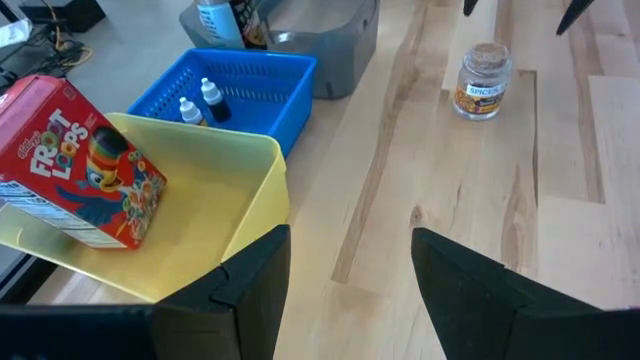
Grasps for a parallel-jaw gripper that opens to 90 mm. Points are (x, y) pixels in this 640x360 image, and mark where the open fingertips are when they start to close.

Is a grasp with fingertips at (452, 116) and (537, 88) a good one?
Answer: No

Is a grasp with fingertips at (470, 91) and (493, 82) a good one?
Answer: No

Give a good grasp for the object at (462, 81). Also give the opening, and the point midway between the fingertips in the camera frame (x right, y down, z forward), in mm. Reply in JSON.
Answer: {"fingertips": [[445, 80], [519, 91]], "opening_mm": 62, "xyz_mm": [140, -86, 285]}

